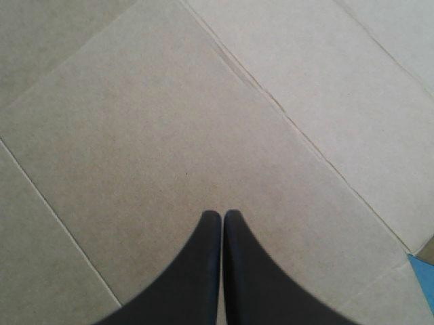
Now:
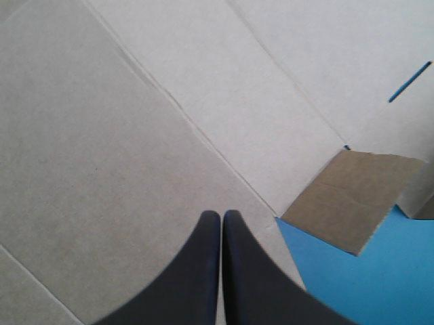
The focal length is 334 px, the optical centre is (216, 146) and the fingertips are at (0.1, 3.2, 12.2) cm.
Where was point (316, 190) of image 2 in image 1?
out of view
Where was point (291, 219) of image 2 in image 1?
[432, 258]
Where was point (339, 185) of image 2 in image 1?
out of view
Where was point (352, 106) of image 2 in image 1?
out of view
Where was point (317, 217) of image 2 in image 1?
out of view
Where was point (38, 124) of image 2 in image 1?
[132, 123]
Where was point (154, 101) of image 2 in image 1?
[253, 102]
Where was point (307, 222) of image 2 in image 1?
out of view
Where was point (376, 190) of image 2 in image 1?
out of view
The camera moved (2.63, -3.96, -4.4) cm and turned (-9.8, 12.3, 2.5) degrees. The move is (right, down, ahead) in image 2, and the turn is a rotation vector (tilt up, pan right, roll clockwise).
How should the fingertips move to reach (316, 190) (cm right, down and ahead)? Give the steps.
In image 1: out of view, so can't triangulate
Depth ≈ 30.5 cm
Right of the camera = (x - centre x) · depth / focal length = (316 - 216) · 30.5 / 334 = 9.1 cm
Down from the camera = (y - centre y) · depth / focal length = (190 - 146) · 30.5 / 334 = 4.0 cm
From the fingertips = (right, down, depth) - fingertips = (9.1, 4.0, 30.5) - (0.1, 3.2, 12.2) = (9.0, 0.8, 18.3) cm
Would closing now pinch that exact spot? no
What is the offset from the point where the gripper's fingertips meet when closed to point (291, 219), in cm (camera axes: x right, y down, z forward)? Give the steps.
In image 1: (432, 258)
Lens distortion: small
Corrected for the turn = (432, 258) rotated by (9.8, -12.3, -2.5) degrees = (339, 183)
Shift in x = 339 - 291 = 48 px
Pixels from centre = 339 - 216 = 123 px
Depth = (focal length · move right - pixels from centre · move ahead) / shift = (334 · 2.63 - 123 · (-4.4)) / 48 = (878.42 - (-541.2)) / 48 = 1419.62 / 48 = 29.6 cm
Right of the camera = (x - centre x) · depth / focal length = (291 - 216) · 29.6 / 334 = 6.6 cm
Down from the camera = (y - centre y) · depth / focal length = (219 - 146) · 29.6 / 334 = 6.5 cm
From the fingertips = (right, down, depth) - fingertips = (6.6, 6.5, 29.6) - (0.1, 3.2, 12.2) = (6.5, 3.3, 17.4) cm
Would closing now pinch that exact spot? no
